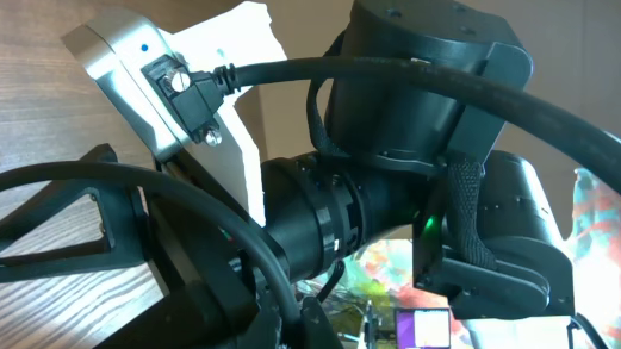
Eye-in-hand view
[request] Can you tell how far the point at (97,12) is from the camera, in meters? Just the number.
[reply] 0.449
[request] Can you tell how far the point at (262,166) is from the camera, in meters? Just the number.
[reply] 0.179
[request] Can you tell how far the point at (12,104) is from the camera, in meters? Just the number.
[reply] 0.350
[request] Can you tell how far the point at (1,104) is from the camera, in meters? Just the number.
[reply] 0.340
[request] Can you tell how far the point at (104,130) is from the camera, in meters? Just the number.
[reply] 0.454
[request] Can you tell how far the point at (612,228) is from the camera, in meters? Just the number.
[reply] 1.950
